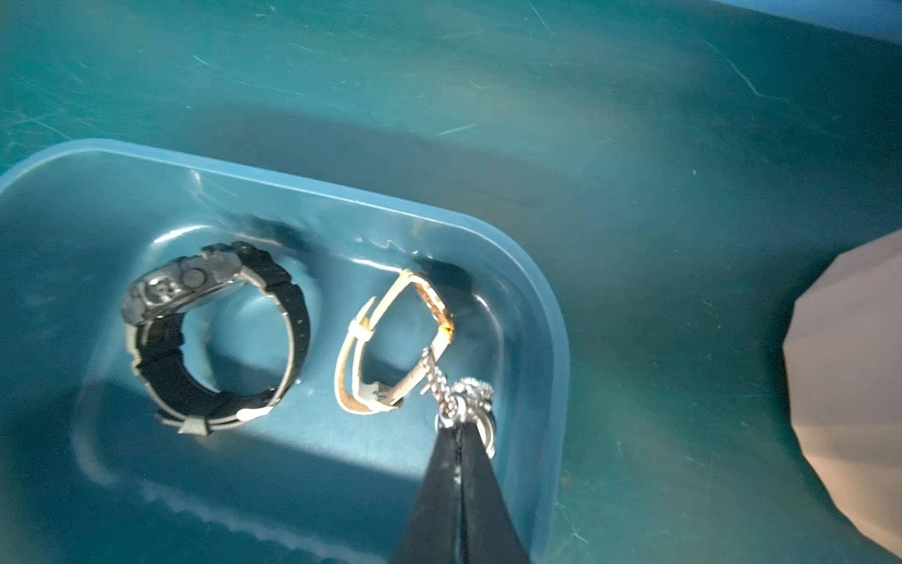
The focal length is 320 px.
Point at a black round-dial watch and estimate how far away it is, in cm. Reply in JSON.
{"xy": [192, 280], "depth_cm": 13.4}
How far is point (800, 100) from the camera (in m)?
0.20
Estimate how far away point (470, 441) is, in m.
0.08
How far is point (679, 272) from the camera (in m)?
0.18
